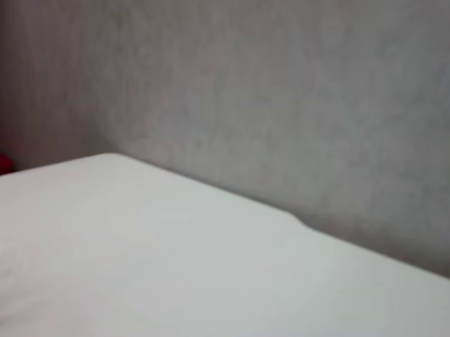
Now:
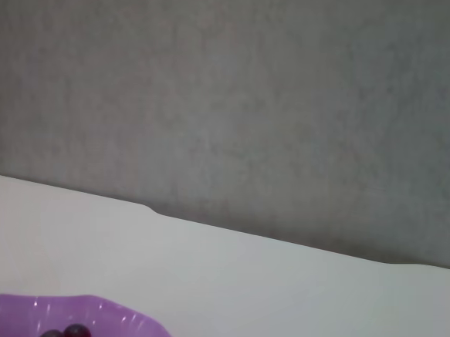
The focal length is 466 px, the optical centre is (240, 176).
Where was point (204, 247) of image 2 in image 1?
[372, 286]
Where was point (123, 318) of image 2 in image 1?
out of view
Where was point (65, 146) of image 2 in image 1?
[209, 140]
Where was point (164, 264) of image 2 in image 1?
[332, 307]
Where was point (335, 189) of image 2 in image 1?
out of view
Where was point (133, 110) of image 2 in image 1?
[289, 111]
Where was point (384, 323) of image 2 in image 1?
out of view
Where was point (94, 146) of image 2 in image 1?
[240, 144]
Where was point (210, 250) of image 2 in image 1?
[379, 291]
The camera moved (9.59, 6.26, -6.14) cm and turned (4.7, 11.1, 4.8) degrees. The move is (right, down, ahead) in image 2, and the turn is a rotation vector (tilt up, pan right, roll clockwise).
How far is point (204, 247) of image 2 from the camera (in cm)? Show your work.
In image 1: (372, 286)
Lens distortion: small
Without the rotation = (372, 286) rotated by (-4.7, -11.1, -4.8) degrees = (290, 315)
Disparity in x = 290 − 204 = 86 px
Pixels from centre = 290 − 240 = 50 px
Depth = (focal length × move right − pixels from centre × move ahead) / disparity = (466 × 9.59 − 50 × (-6.14)) / 86 = (4468.94 − (-307)) / 86 = 4775.94 / 86 = 55.5 cm
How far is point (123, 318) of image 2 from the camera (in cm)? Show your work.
In image 1: out of view, so can't triangulate
Depth by eye ≈ 30.5 cm
